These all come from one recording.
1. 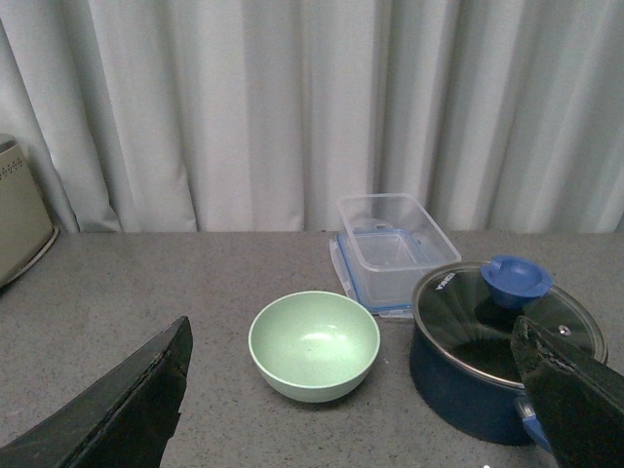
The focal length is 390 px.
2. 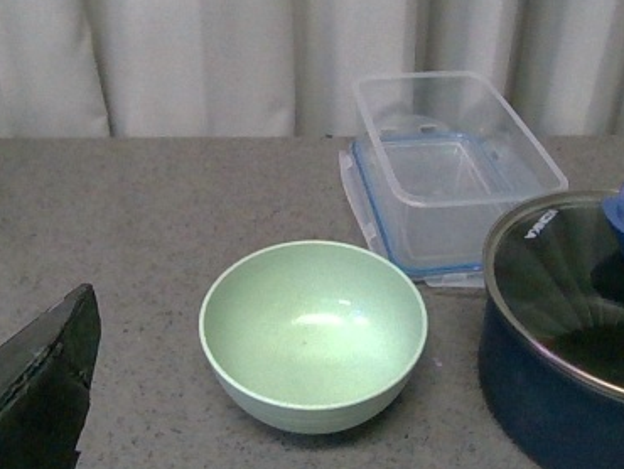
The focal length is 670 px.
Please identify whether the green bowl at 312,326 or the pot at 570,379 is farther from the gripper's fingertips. The green bowl.
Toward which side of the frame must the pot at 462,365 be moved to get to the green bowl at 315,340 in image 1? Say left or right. Left.
